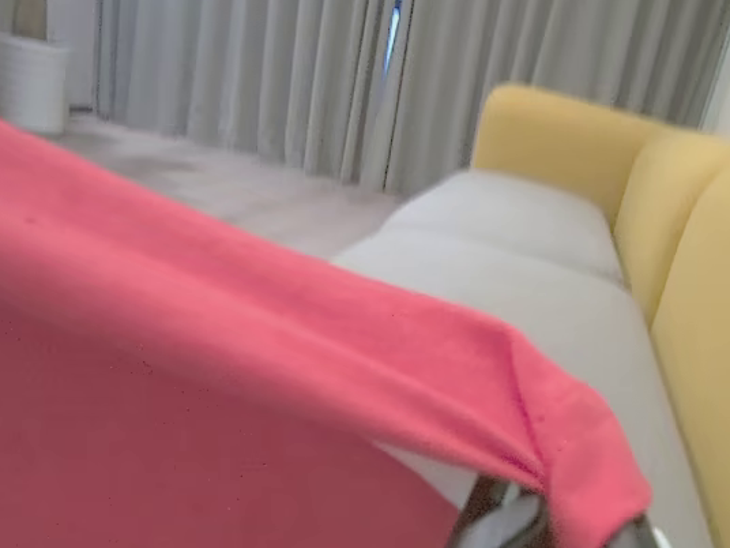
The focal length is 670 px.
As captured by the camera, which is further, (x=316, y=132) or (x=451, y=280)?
(x=316, y=132)

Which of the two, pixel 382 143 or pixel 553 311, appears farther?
pixel 382 143

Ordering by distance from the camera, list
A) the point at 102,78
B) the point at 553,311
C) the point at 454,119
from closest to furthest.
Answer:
the point at 553,311, the point at 454,119, the point at 102,78

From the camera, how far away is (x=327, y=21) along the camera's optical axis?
11.102 ft

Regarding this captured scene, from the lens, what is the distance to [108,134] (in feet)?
11.397

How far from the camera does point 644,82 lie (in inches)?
118.92

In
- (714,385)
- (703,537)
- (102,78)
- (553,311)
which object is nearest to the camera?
(703,537)

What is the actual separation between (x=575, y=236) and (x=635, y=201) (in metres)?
0.367

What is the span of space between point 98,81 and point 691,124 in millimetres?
2842

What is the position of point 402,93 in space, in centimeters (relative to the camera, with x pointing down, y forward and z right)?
(-84.6, 337.7, 19.1)

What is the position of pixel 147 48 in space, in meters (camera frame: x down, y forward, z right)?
(-1.039, 3.672, -0.974)

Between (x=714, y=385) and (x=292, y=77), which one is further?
(x=292, y=77)

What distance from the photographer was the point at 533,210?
1811 mm

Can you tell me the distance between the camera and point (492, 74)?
323.8cm

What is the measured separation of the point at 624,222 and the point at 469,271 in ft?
3.558

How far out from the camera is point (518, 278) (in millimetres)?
1099

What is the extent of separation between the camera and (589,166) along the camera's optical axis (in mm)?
2349

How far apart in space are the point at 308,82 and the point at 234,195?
91.9 cm

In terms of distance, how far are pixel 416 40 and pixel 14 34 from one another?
1.567 m

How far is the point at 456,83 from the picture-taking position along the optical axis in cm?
330.0

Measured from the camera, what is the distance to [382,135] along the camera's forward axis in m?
3.450

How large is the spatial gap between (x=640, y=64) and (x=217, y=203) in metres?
1.924

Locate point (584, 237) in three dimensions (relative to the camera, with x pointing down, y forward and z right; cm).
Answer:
(-9.9, 166.2, 54.8)
